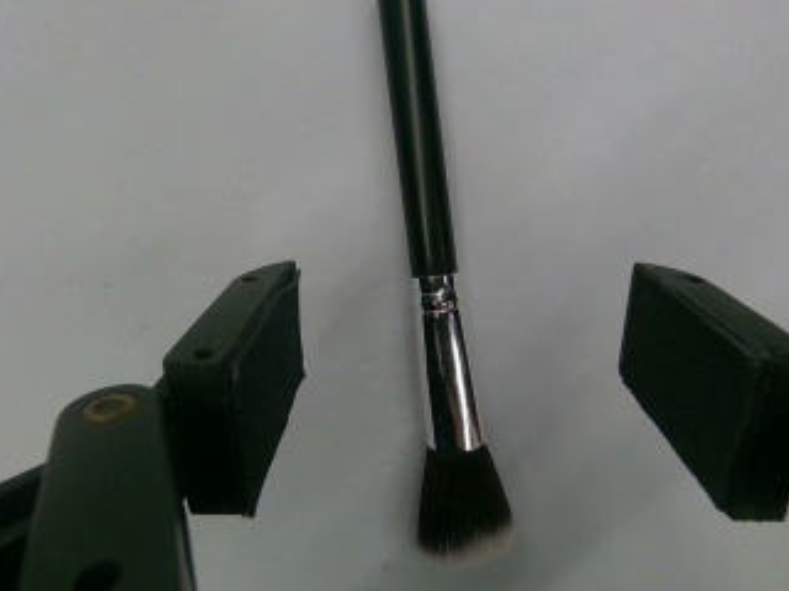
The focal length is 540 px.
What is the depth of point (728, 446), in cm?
7.4
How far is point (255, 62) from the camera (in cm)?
13.8
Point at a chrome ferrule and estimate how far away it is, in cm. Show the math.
Location: (454, 434)
Endpoints: (444, 275), (456, 450)
Size in the image = sqrt((456 - 444)^2 + (450 - 275)^2) = 175 px
Real size ≈ 4.6 cm
Distance = focal length * real size / size in the image = 540 * 4.6 / 175 = 14.2 cm
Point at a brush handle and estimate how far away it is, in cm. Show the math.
Location: (422, 217)
Endpoints: (395, 140), (439, 135)
Size in the image = sqrt((439 - 395)^2 + (140 - 135)^2) = 44 px
Real size ≈ 1.1 cm
Distance = focal length * real size / size in the image = 540 * 1.1 / 44 = 13.5 cm
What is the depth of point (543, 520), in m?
0.16
